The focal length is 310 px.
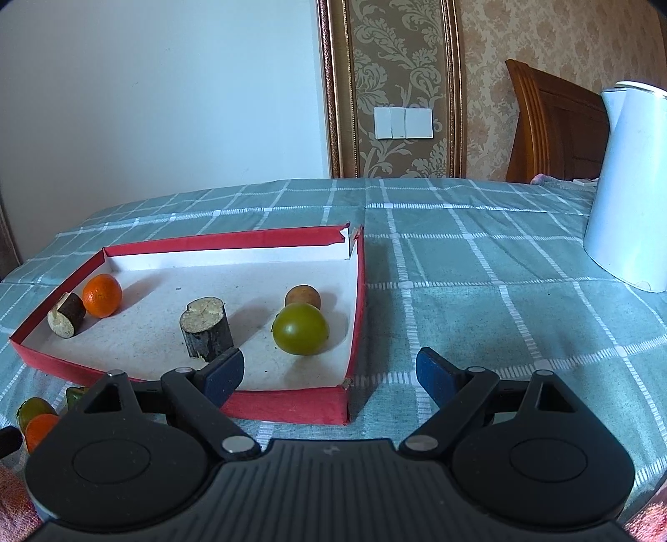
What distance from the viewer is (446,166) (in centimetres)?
84.5

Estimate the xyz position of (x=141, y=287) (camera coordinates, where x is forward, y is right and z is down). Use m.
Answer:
(0.289, -0.201, 0.010)

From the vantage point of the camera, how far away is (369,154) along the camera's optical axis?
791mm

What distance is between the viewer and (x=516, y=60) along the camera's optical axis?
73.6cm

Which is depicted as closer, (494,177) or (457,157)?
(457,157)

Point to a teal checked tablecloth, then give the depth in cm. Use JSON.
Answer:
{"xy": [479, 267], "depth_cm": 28.5}

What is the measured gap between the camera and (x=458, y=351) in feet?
0.643

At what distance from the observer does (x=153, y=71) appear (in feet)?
2.069

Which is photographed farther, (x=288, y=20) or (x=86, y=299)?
(x=288, y=20)

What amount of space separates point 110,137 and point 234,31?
0.475m

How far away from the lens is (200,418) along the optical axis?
0.064 m

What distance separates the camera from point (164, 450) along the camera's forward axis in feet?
0.161

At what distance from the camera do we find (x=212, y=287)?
0.280m

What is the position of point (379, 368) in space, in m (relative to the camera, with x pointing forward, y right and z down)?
(0.190, 0.031, 0.057)

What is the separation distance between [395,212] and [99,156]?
35.33 inches

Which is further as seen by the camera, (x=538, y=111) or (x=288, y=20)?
(x=538, y=111)

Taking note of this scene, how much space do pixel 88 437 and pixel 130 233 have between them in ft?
1.675

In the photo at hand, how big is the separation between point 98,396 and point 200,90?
0.887 metres
